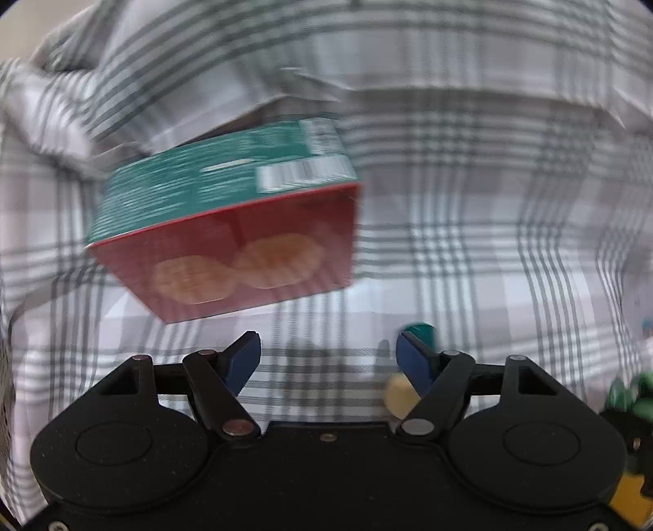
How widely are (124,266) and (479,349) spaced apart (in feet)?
0.717

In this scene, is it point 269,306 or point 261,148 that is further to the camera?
point 269,306

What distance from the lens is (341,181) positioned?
0.128m

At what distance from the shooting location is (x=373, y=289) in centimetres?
20.4

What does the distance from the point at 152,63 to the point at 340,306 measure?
18.9 cm

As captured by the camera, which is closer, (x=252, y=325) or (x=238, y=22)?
(x=238, y=22)

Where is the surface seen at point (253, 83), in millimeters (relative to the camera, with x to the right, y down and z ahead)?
(-44, -106, 151)

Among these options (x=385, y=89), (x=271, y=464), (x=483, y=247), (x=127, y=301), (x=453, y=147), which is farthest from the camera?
(x=483, y=247)

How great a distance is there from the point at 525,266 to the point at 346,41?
203 mm

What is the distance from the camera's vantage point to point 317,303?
0.198 metres

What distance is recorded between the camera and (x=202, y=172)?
134 mm

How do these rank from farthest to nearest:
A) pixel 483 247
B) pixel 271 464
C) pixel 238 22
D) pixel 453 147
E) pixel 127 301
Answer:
pixel 483 247
pixel 127 301
pixel 453 147
pixel 238 22
pixel 271 464

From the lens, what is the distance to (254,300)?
186 mm

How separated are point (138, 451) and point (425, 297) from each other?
18.9 centimetres

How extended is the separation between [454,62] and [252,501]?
189 millimetres

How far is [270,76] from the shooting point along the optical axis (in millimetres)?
148

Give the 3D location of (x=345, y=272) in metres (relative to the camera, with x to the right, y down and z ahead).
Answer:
(0.010, 0.003, 0.187)

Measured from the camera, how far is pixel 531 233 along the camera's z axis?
8.32 inches

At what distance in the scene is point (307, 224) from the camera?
140mm

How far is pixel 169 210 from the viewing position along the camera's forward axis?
12.2 centimetres

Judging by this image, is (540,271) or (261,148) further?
(540,271)

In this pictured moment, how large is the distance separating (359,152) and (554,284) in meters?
0.184

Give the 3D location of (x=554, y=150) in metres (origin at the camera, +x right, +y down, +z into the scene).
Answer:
(0.151, -0.078, 0.152)
